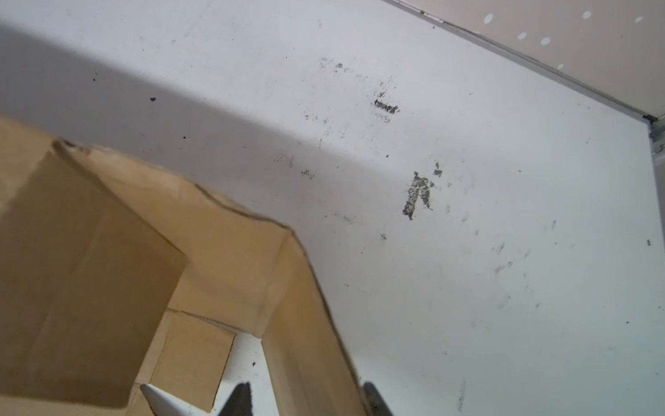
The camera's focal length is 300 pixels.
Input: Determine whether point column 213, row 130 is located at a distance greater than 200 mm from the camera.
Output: Yes.
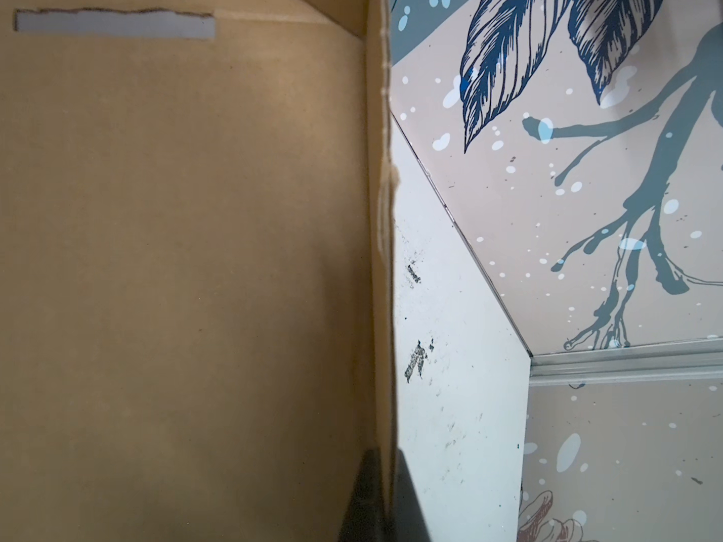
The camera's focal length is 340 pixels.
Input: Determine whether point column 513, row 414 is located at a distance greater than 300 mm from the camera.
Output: Yes.
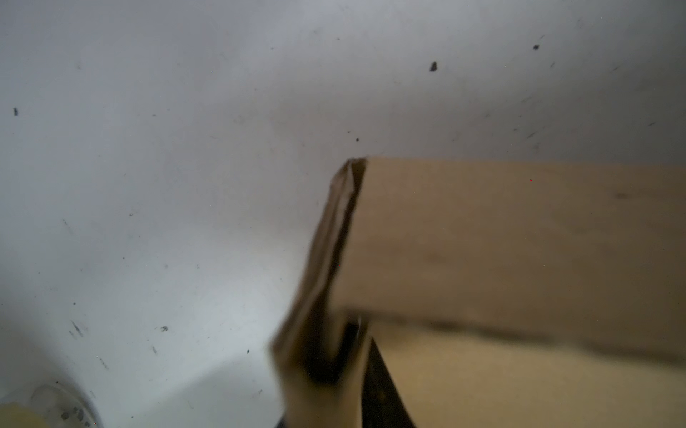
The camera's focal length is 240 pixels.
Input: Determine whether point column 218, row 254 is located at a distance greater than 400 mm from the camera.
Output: No.
